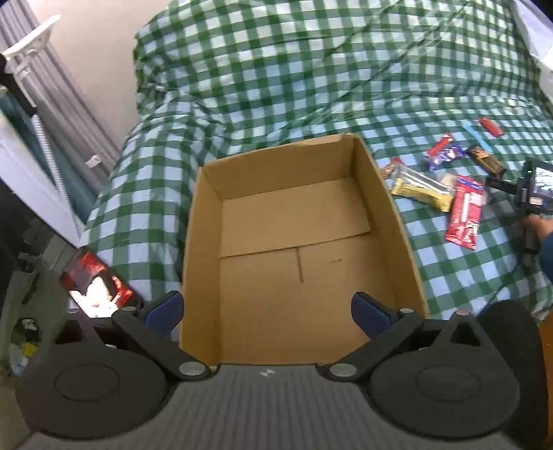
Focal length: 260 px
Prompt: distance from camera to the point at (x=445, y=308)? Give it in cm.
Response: 31.0 centimetres, roughly.

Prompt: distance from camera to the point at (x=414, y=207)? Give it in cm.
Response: 42.3 centimetres, roughly.

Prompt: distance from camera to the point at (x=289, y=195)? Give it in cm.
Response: 47.6 centimetres, roughly.

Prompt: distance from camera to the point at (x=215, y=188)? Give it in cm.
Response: 46.9 centimetres, roughly.

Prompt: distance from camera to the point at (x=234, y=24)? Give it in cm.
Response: 47.3 centimetres, roughly.

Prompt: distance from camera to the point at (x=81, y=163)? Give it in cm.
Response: 65.3 centimetres, roughly.

